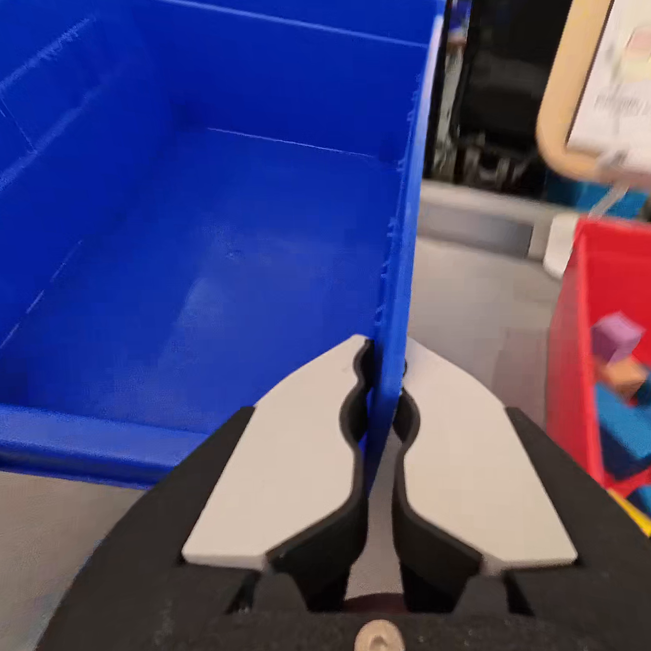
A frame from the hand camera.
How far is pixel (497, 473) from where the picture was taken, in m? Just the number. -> 0.071
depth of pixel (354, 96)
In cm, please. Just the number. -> 30.3
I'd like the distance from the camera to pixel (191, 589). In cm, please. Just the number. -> 5.8
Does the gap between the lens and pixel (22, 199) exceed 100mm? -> Yes
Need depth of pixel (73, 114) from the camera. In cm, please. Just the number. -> 26.2
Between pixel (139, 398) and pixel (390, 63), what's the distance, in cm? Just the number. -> 26.0
